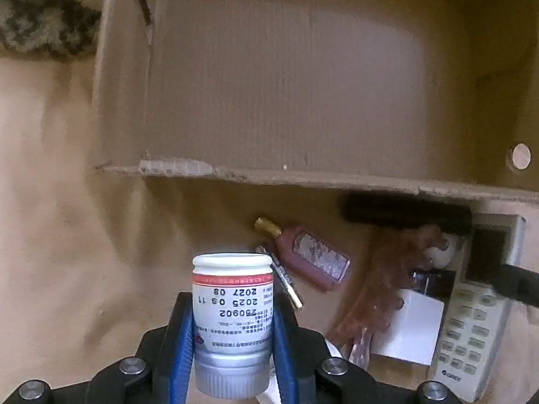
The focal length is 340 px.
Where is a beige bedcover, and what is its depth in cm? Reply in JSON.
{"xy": [29, 225], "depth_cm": 17.3}
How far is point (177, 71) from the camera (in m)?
0.196
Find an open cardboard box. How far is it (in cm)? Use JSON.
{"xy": [182, 6], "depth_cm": 19.1}
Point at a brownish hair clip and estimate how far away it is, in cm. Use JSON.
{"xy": [378, 296], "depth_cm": 18.8}
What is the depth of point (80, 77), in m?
0.200
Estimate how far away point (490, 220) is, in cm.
16.8
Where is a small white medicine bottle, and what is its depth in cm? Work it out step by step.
Position in the image: (232, 322)
Edges: (194, 326), (271, 326)
Apparent span = 271 - 194 = 77 px
Real span ≈ 2.3 cm
Distance = focal length * real span / apparent span = 340 * 2.3 / 77 = 10.2 cm
